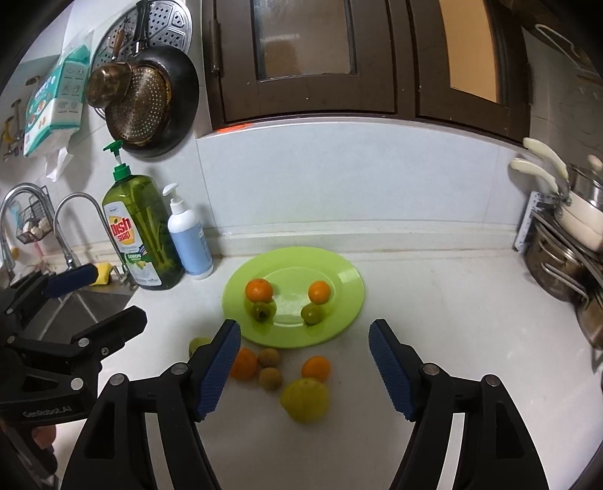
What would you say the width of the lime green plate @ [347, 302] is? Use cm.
21.9 centimetres
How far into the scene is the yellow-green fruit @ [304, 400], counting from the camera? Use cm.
19.2 centimetres
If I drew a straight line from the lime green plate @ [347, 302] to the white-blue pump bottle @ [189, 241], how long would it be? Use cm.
28.0 centimetres
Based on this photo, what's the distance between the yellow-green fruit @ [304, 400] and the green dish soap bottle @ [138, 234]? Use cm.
35.6 centimetres
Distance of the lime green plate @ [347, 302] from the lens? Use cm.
33.2 centimetres
